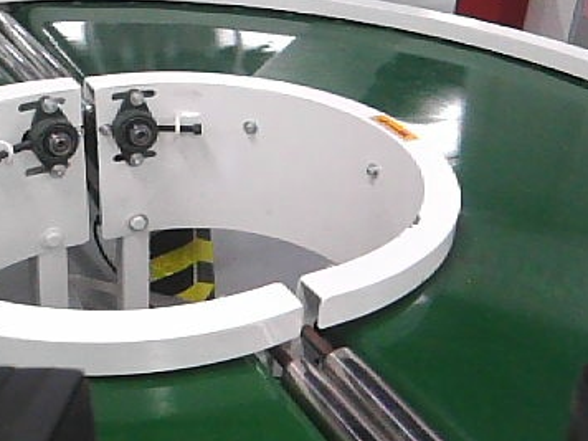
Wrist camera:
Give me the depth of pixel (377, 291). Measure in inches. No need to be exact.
Somewhere near 28 inches.
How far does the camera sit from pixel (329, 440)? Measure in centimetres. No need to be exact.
Depth: 60 centimetres.
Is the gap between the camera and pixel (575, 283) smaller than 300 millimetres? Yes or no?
No
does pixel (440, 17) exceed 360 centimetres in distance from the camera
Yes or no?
No
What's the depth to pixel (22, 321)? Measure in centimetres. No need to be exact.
I'd estimate 62 centimetres.
